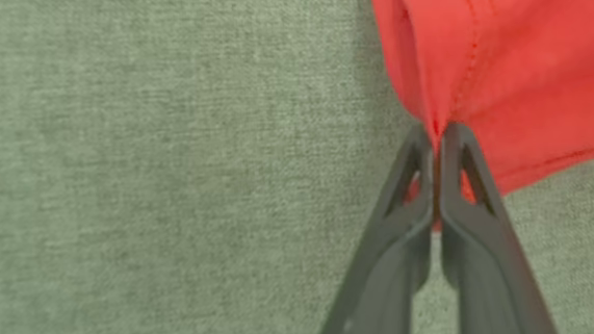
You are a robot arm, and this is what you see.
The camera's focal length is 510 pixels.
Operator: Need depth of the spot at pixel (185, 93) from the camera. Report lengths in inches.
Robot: 4.6 inches
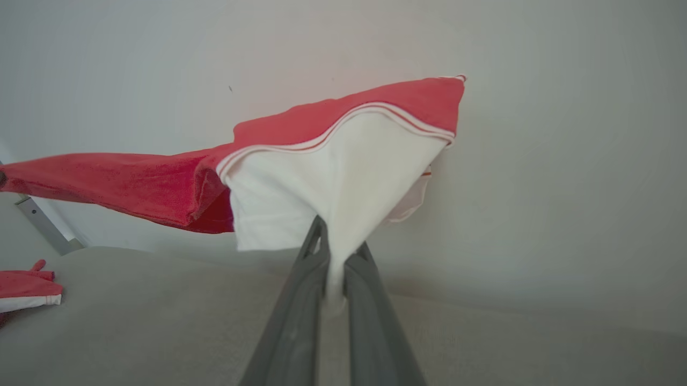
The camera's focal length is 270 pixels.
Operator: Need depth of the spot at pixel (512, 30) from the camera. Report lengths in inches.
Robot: 9.5 inches
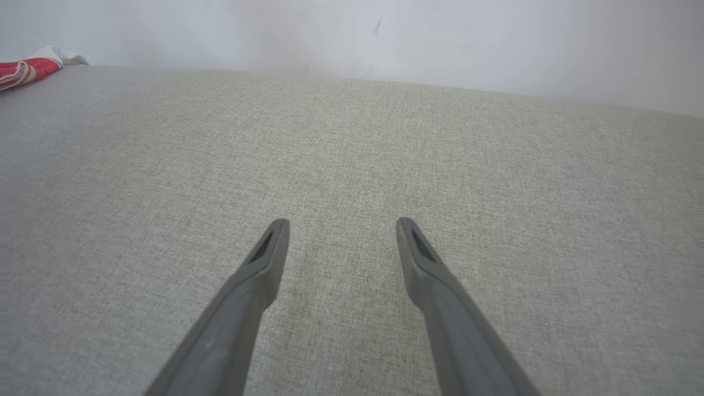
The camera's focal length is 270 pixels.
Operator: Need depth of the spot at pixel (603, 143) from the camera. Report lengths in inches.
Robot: 7.6 inches
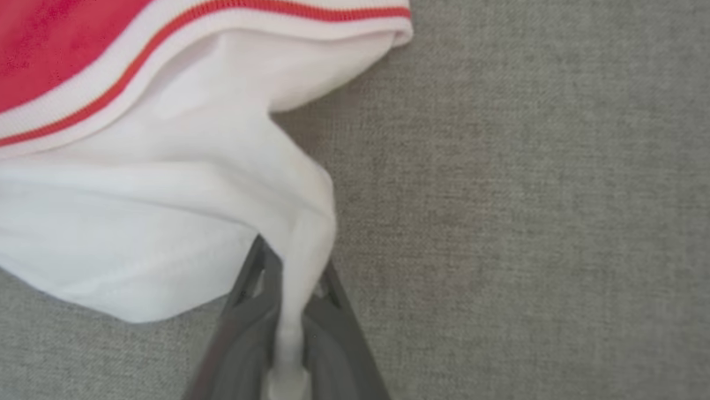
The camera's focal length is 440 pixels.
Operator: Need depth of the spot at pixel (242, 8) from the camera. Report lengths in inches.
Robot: 3.8 inches
